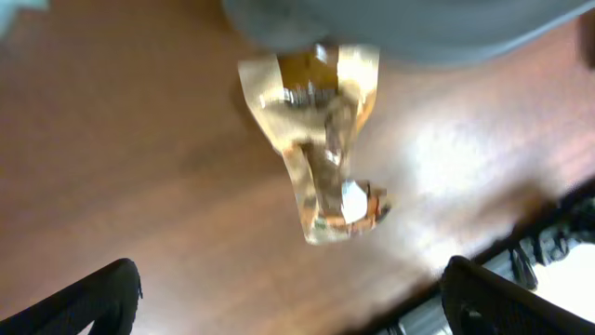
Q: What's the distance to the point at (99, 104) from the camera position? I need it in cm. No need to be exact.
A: 29 cm
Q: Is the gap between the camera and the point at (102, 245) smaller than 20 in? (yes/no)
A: yes
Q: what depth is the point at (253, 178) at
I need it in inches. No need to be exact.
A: 14 in
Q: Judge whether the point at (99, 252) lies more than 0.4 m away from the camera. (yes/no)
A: no
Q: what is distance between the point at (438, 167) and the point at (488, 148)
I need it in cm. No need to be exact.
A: 9 cm
